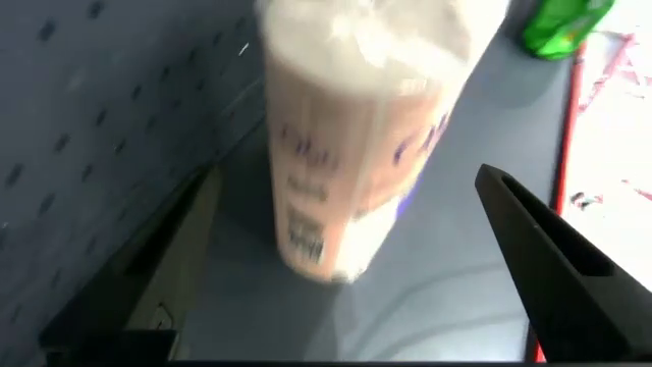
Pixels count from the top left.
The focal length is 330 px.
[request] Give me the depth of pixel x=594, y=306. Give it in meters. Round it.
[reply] 0.07 meters
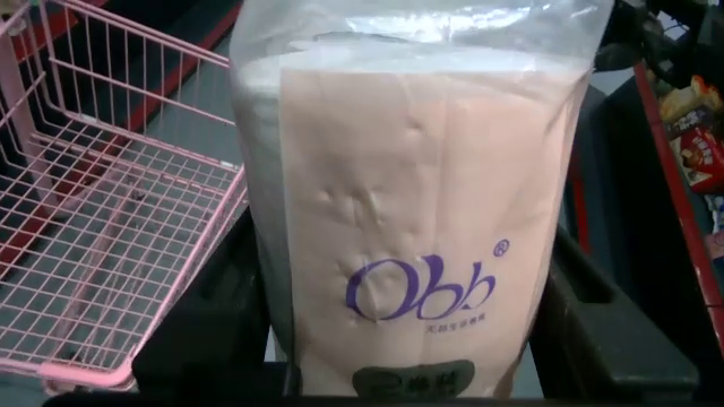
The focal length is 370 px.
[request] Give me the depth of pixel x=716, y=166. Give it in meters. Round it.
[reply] 0.96 meters
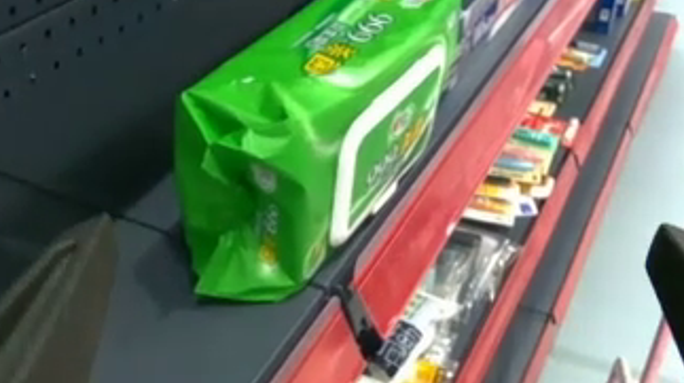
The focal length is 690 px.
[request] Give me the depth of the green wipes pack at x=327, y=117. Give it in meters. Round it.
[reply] 0.30 meters
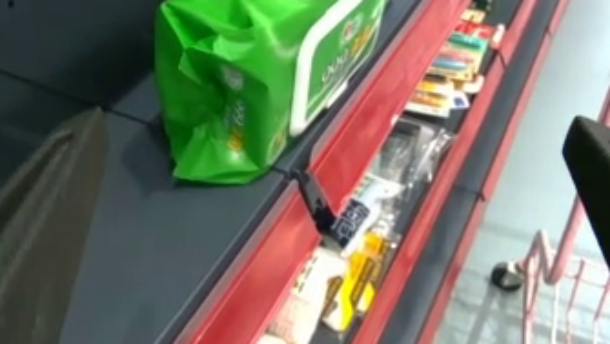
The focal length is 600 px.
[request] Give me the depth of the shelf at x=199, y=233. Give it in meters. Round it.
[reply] 0.33 meters
